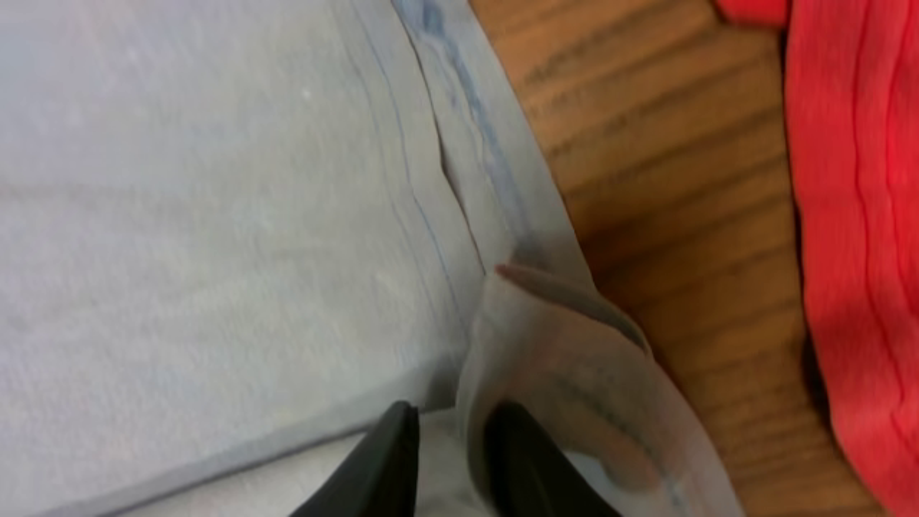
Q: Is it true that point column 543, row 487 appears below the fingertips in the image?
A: Yes.
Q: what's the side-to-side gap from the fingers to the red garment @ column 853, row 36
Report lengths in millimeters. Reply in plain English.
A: About 79 mm to the right.
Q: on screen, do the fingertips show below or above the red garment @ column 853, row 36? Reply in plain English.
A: The fingertips appear below the red garment @ column 853, row 36 in the picture.
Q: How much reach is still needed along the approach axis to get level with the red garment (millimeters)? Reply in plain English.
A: Around 30 mm forward.
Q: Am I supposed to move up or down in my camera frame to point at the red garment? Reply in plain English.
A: It's up.
